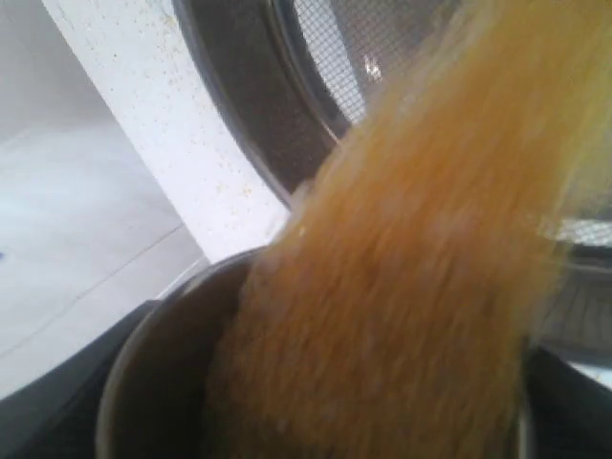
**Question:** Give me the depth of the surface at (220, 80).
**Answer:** roughly 16 centimeters

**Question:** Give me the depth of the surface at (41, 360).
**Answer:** roughly 45 centimeters

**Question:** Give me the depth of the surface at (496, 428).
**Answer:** roughly 8 centimeters

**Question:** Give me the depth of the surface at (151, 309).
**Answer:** roughly 11 centimeters

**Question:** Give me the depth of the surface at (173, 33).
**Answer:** roughly 29 centimeters

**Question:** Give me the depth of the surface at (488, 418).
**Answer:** roughly 8 centimeters

